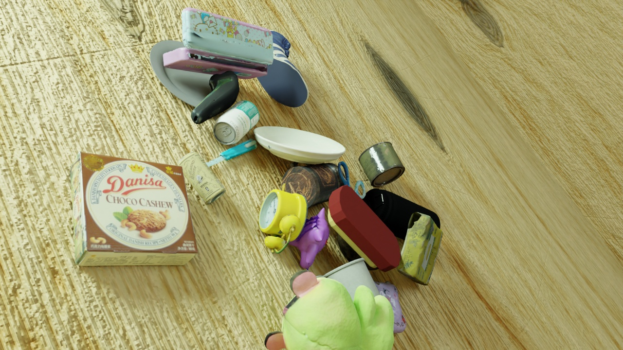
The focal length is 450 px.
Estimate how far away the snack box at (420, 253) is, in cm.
87.8
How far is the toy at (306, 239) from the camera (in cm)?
75.7
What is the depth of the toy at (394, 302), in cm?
82.1
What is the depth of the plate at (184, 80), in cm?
86.2
